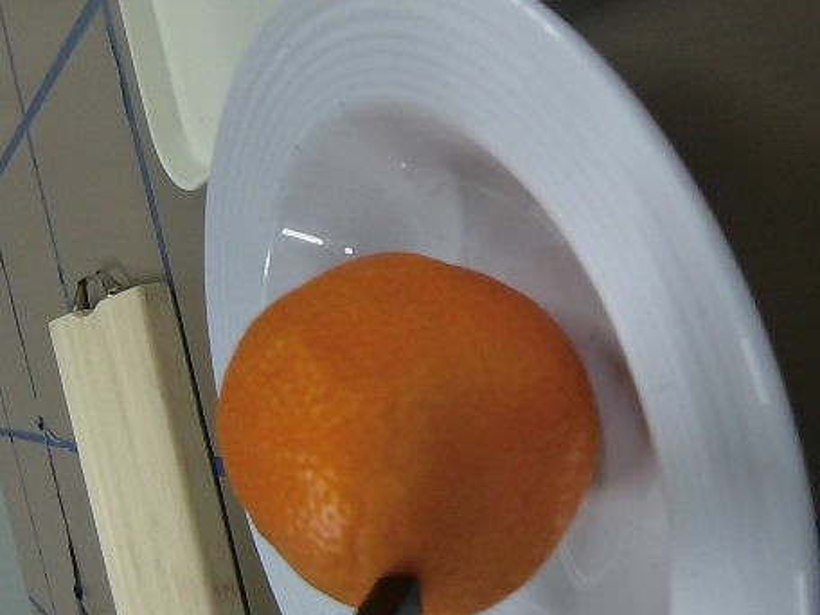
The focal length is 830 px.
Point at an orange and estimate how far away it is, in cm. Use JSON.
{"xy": [407, 416], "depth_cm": 14.2}
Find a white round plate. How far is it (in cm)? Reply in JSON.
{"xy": [416, 110], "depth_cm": 16.9}
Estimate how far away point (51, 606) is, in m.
0.968
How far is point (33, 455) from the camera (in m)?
0.844
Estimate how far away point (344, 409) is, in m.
0.143
